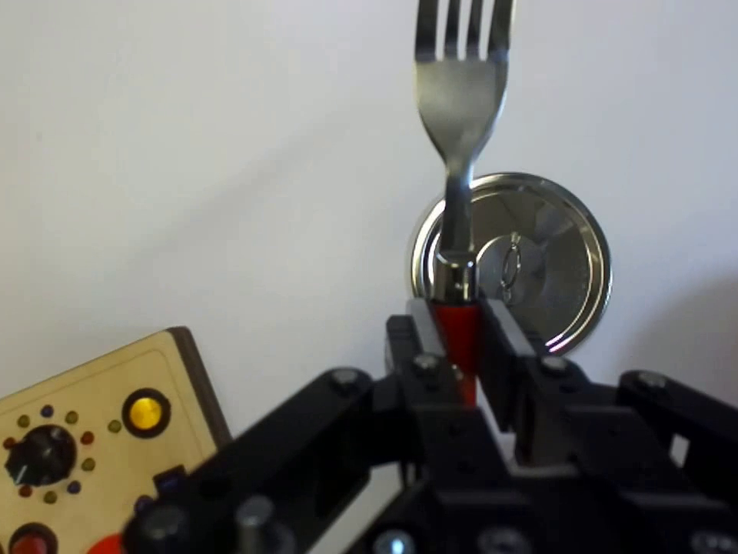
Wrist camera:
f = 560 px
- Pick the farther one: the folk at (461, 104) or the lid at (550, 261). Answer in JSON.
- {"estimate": "lid"}
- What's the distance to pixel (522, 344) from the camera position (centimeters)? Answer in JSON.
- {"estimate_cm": 14.5}
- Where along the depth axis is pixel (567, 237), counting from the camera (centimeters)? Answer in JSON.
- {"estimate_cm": 29.2}
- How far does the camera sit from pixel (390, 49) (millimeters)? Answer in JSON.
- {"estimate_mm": 308}
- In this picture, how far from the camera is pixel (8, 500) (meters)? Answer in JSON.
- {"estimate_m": 0.265}
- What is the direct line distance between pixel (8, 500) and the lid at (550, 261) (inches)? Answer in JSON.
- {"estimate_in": 11.4}
